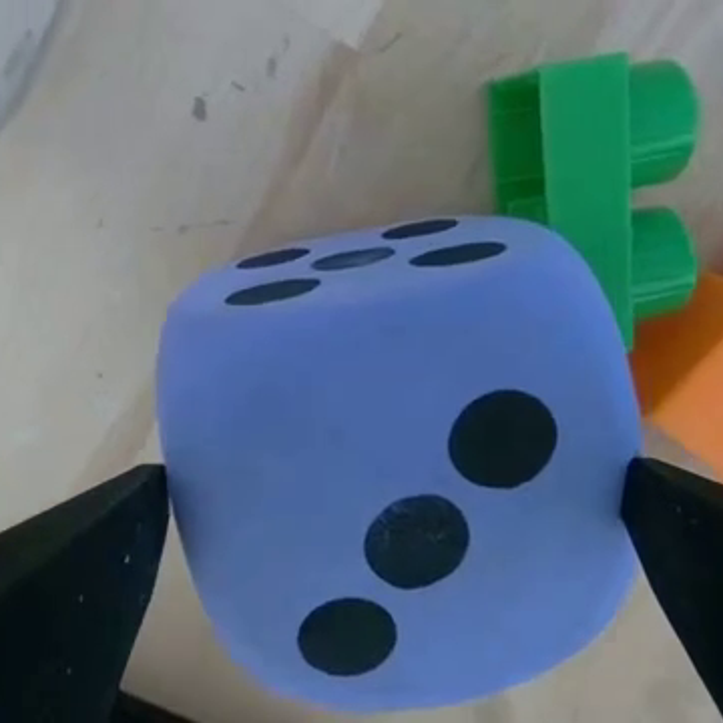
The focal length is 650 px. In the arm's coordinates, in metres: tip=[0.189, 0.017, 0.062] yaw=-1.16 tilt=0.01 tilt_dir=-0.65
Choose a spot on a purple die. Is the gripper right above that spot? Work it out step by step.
Purple die: at (400, 414)
Where the gripper would land: (392, 481)
Error right in the image: about -0.001 m
Error up in the image: about 0.016 m
Image right, in the arm's axes = (cos(yaw), sin(yaw)) = (cos(-1.16), sin(-1.16)) = (0.399, -0.917)
Image up, in the arm's axes = (-sin(yaw), cos(yaw)) = (0.917, 0.399)
Move = error right * image right + error up * image up = -0.001 * (0.399, -0.917) + 0.016 * (0.917, 0.399) = (0.014, 0.007) m
Target = tip + move = (0.189, 0.017) + (0.014, 0.007) = (0.203, 0.024) m
Distance to move = sqrt(0.014^2 + 0.007^2) = 0.016 m
Lined up (within 0.02 m)? 0.016 < 0.02, so yes
